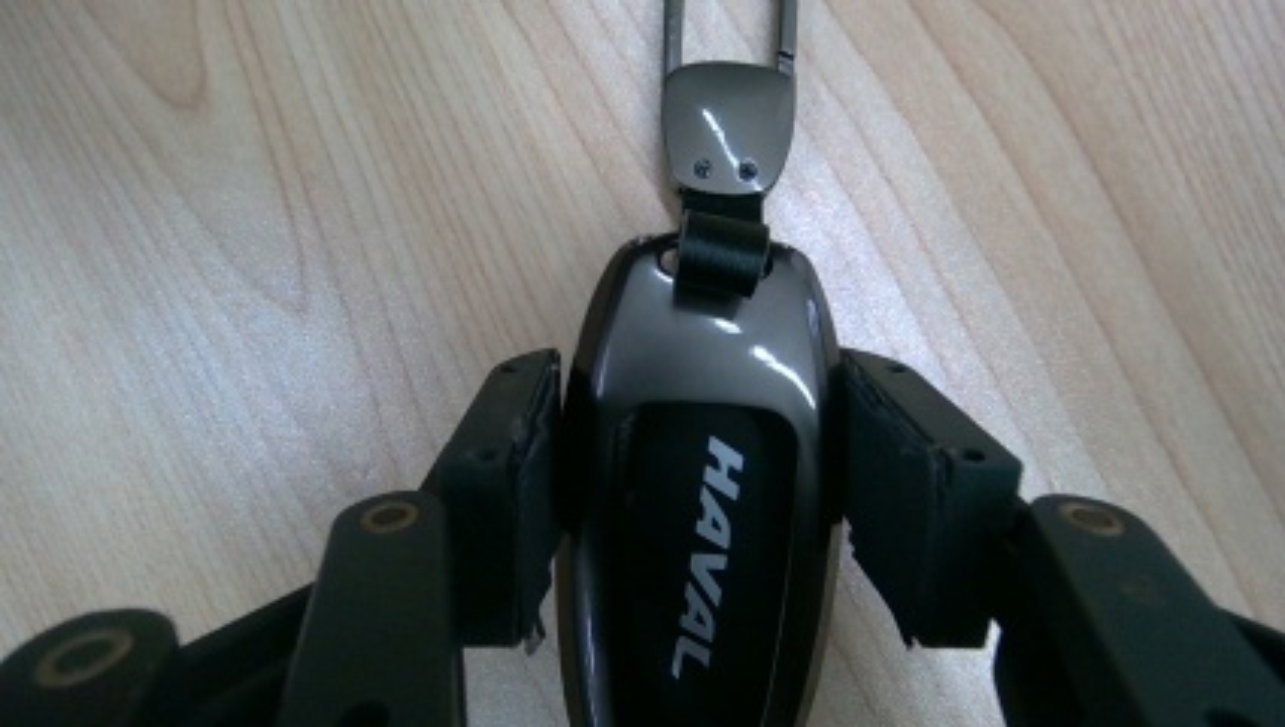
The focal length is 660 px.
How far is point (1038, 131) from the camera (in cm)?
10.8
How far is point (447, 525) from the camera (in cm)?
6.4
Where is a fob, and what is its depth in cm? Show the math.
Position in the image: (698, 477)
Opposite edges: (565, 480), (834, 480)
Apparent size = 834 - 565 = 269 px
Actual size ≈ 3.4 cm
Depth = focal length * actual size / apparent size = 660 * 3.4 / 269 = 8.3 cm
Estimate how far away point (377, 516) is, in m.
0.065
